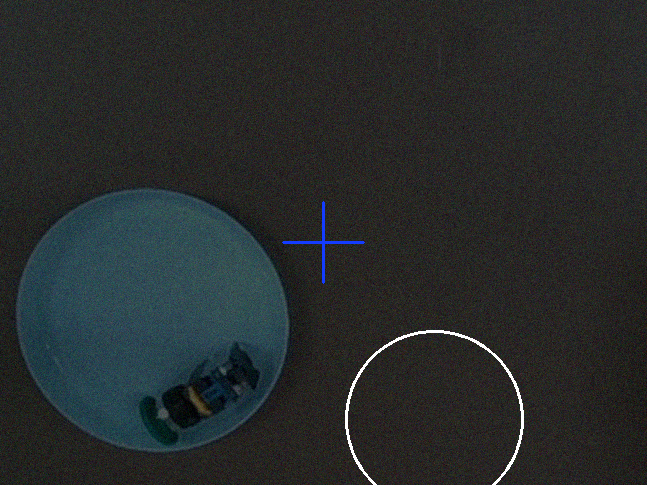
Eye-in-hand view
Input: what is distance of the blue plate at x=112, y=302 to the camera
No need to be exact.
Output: The blue plate at x=112, y=302 sits about 55 cm away.
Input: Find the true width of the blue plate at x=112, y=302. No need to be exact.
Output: Something like 19 cm.
